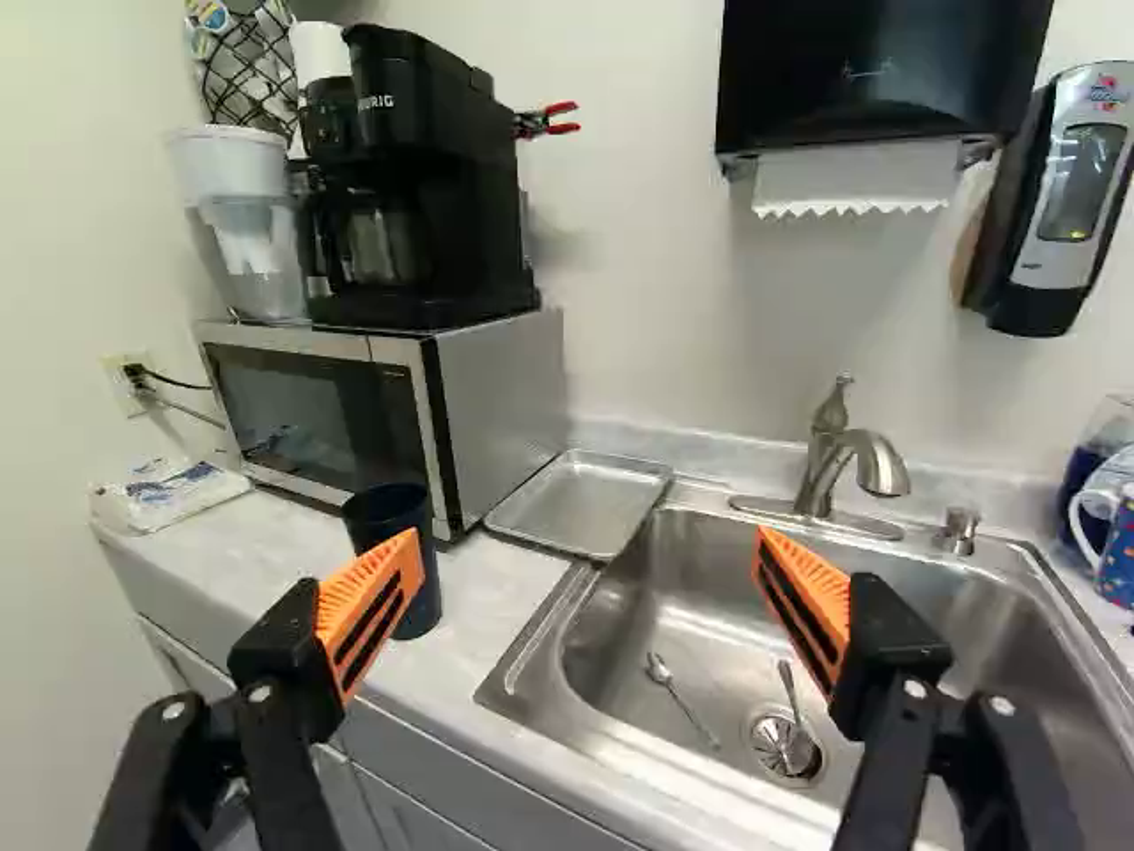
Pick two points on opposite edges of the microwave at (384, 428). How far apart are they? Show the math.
True span ≈ 61.2 cm
Edge pixels: (231, 435), (566, 421)
Span in pixels = sqrt((566 - 231)^2 + (435 - 421)^2) = 335 px
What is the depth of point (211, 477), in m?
0.790
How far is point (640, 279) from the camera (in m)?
0.793
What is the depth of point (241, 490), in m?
0.792
